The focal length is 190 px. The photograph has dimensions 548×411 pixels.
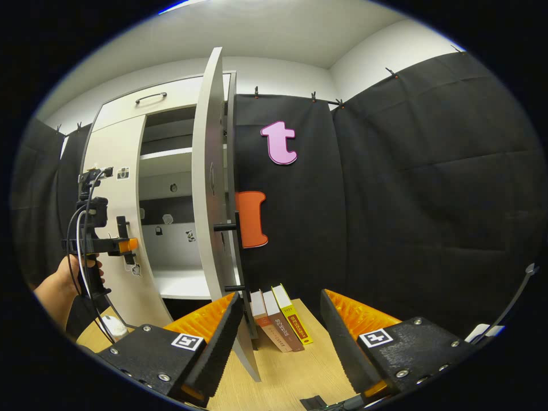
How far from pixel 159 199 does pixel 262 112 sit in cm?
77.8

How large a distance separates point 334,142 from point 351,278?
91.1 centimetres

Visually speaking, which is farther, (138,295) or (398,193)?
(398,193)

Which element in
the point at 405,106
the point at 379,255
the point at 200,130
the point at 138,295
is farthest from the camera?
the point at 379,255

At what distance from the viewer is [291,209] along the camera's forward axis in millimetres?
940

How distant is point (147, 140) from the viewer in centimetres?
63.8

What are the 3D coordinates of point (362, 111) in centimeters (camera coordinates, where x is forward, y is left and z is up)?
(79.5, -48.3, 59.5)

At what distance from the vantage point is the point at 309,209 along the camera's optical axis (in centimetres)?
95.2

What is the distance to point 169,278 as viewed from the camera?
56.9 cm

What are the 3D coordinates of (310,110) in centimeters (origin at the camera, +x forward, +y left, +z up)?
(99.3, -22.8, 68.1)

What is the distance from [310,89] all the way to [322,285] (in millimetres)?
1675

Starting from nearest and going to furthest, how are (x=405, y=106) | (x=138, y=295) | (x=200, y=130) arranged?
(x=200, y=130)
(x=138, y=295)
(x=405, y=106)

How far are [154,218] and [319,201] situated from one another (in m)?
0.830

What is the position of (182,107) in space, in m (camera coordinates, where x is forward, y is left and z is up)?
(0.436, 0.281, 0.343)

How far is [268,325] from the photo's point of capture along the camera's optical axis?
47.1cm

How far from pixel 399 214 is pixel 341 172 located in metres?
0.435

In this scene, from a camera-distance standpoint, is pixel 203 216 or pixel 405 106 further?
pixel 405 106

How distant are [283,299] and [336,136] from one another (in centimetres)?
102.1

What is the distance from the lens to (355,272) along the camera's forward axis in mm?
892

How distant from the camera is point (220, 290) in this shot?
186 mm

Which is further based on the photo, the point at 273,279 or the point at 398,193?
the point at 273,279

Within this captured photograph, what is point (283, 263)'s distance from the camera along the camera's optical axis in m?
0.928

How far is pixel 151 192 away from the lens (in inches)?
26.95
